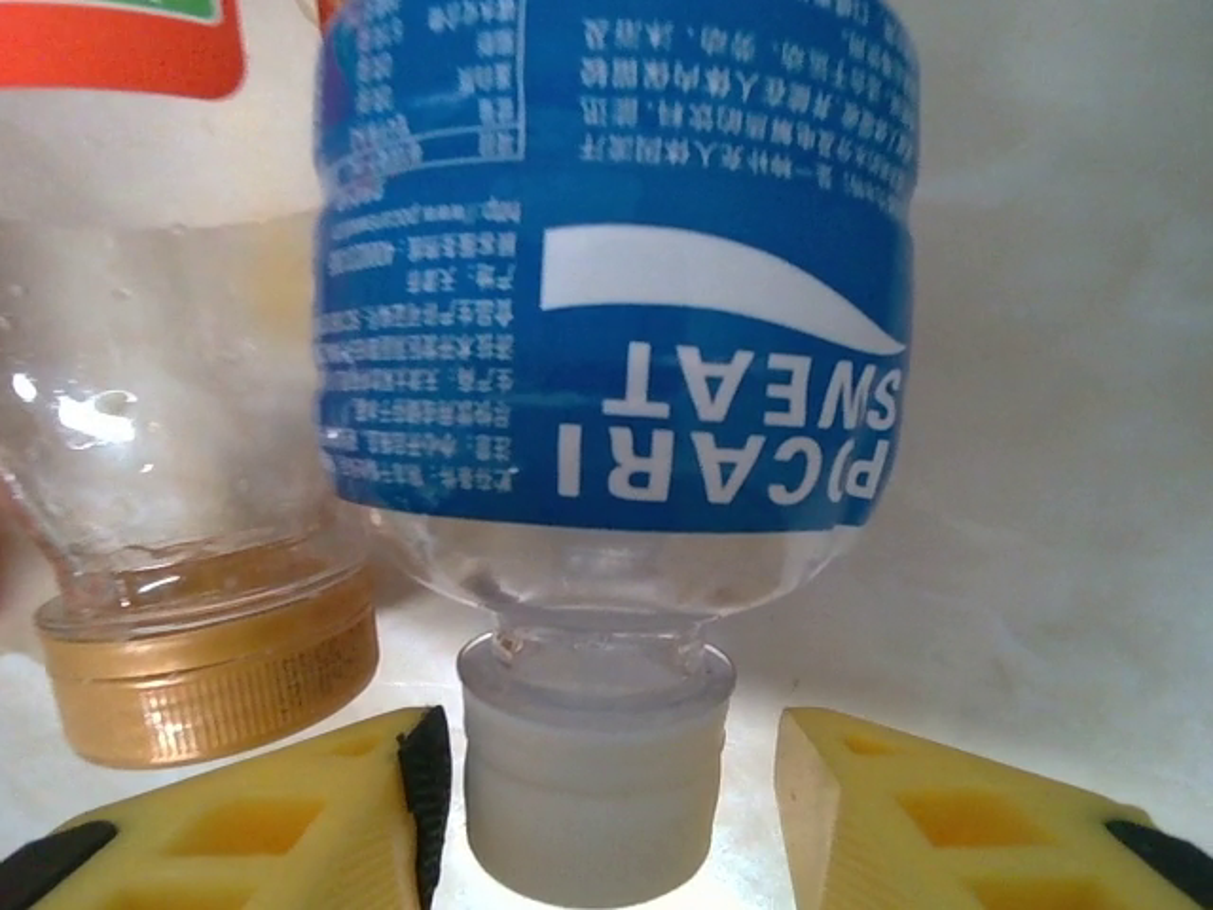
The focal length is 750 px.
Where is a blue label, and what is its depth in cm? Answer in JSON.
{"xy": [613, 264], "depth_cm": 5.4}
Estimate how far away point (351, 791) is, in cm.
6.9
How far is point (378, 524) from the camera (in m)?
0.066
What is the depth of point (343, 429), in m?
0.065
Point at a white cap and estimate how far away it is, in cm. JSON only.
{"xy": [592, 804], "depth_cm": 7.5}
